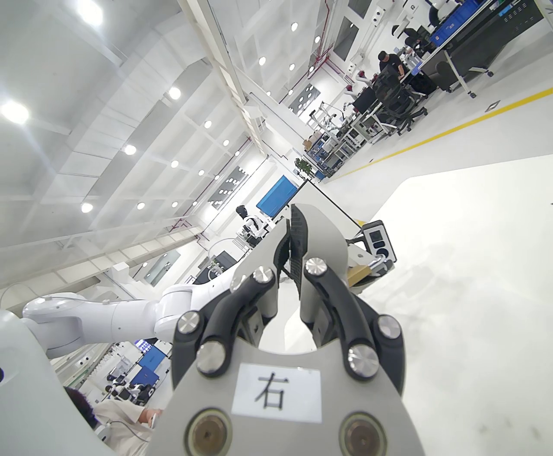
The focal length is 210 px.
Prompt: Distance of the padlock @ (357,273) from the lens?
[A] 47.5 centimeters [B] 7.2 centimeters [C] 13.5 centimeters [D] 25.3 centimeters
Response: D

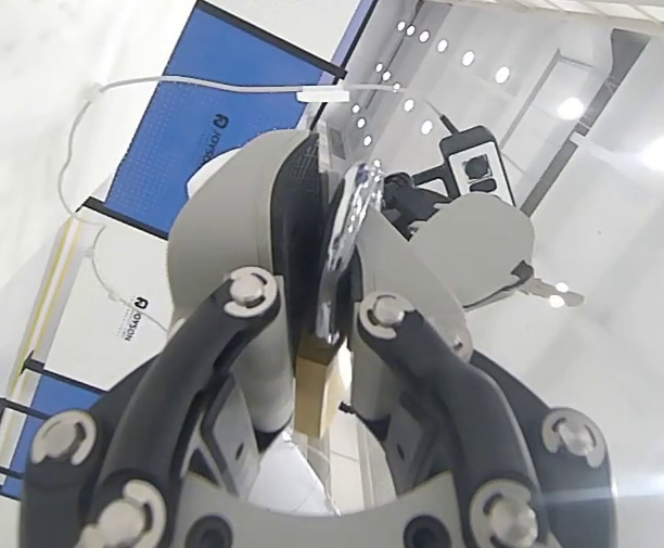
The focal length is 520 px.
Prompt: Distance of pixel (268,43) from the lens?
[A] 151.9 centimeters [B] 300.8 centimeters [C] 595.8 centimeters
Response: B

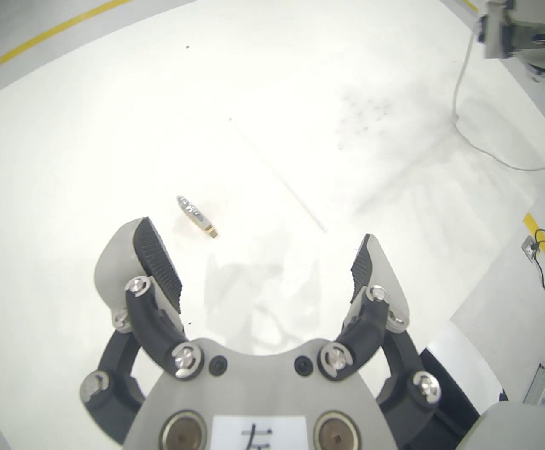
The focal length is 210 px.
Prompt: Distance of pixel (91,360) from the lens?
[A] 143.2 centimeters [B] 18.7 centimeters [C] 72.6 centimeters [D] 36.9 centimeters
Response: B

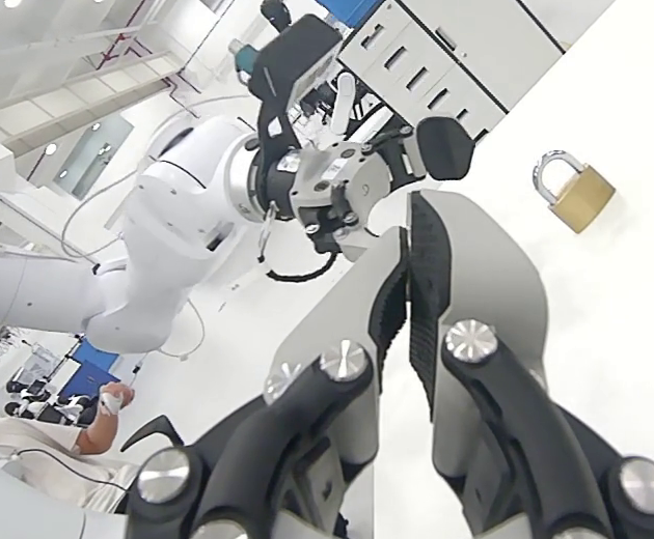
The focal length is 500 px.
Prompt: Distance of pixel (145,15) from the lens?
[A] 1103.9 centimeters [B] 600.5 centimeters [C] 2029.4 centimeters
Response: B

